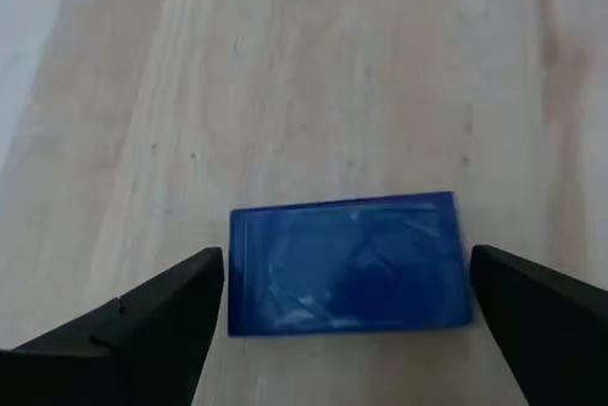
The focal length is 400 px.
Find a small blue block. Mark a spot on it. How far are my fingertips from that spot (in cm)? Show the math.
Where the fingertips would meet: pixel (345, 260), depth ≈ 11.0 cm
Small blue block: pixel (347, 266), depth ≈ 10.2 cm
Forward = object depth − fingertip depth = 10.2 − 11.0 = -0.8 cm
Right of the fingertips ≈ 0.0 cm
Down from the fingertips ≈ 0.0 cm
Total distance = √(forward² + right² + down²) = √((-0.8)² + 0.0² + 0.0²) = 0.8 cm
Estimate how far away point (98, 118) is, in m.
0.148
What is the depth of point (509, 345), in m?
0.090
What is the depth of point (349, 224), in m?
0.105
